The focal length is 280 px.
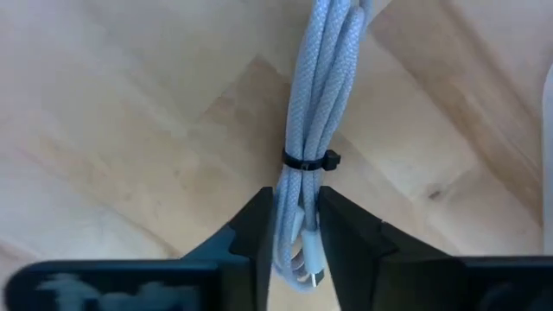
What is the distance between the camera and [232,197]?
12.2cm

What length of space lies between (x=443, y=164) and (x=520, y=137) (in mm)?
32

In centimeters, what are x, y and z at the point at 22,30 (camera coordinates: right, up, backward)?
(-8.3, 4.0, -9.1)

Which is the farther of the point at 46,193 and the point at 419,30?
the point at 46,193

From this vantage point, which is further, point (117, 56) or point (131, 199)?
point (131, 199)

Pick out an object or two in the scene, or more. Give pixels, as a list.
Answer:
- black tie (308, 161)

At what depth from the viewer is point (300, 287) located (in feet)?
0.39

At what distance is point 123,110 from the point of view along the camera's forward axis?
0.341 ft

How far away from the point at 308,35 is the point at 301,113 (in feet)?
0.08

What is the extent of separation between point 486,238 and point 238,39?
148mm

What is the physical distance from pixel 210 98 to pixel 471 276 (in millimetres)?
90

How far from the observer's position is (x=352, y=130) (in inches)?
4.34

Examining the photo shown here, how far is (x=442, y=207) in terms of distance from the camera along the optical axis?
0.420 feet

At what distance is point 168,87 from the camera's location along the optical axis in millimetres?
101

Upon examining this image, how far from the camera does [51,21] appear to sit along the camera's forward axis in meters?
0.09

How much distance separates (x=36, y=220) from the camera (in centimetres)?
12.4

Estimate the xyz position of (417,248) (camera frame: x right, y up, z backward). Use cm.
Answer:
(3.2, -2.2, -6.3)
